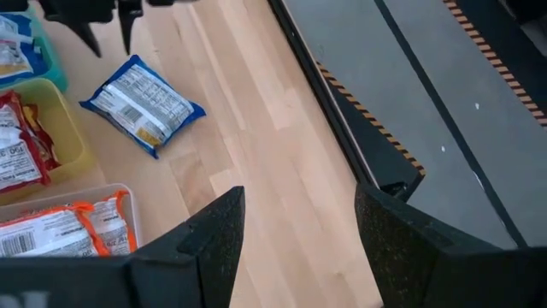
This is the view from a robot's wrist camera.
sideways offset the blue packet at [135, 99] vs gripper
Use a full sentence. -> The side-to-side move that centers the gripper on the blue packet at [135, 99] is 21.9cm left.
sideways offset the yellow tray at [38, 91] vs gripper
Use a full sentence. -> The side-to-side move that centers the gripper on the yellow tray is 33.3cm left.
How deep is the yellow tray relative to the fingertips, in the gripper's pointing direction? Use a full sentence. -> The along-axis distance from the fingertips to the yellow tray works out to 28.6cm.
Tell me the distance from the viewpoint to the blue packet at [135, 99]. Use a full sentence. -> In camera coordinates, the blue packet at [135, 99] has a depth of 41.7cm.
